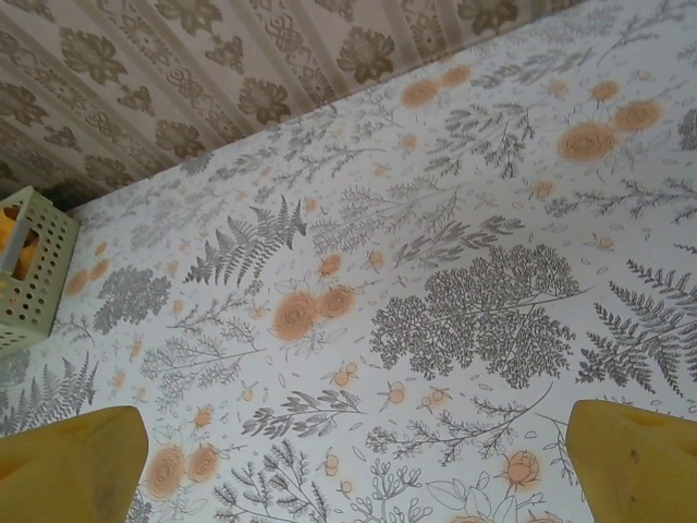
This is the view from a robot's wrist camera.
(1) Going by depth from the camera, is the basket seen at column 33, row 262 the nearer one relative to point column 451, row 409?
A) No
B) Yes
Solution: A) No
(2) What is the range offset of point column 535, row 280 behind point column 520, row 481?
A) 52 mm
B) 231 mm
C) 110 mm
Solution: A) 52 mm
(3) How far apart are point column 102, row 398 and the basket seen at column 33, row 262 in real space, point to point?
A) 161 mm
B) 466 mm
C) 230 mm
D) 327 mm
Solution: C) 230 mm
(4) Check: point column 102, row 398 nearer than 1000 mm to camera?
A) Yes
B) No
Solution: A) Yes
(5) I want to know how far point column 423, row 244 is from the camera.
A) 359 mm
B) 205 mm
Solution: A) 359 mm
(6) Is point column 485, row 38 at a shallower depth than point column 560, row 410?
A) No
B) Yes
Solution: A) No
